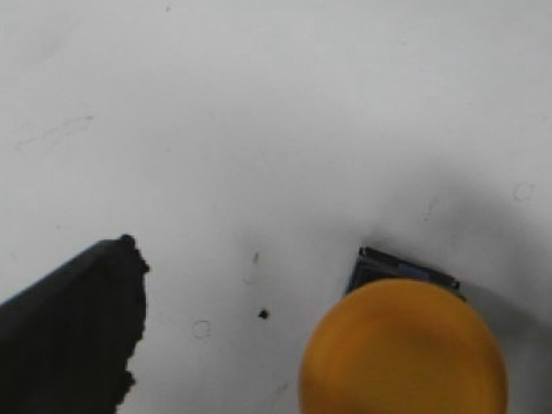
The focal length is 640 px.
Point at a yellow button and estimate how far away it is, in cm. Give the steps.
Pixel: (404, 388)
Opposite edges: (300, 377), (505, 377)
Span in the image = 505 - 300 = 205 px
Actual span ≈ 3.8 cm
Depth = focal length * actual span / span in the image = 640 * 3.8 / 205 = 11.9 cm
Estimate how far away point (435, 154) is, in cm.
19.8
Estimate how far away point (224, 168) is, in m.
0.198
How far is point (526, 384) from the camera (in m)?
0.188
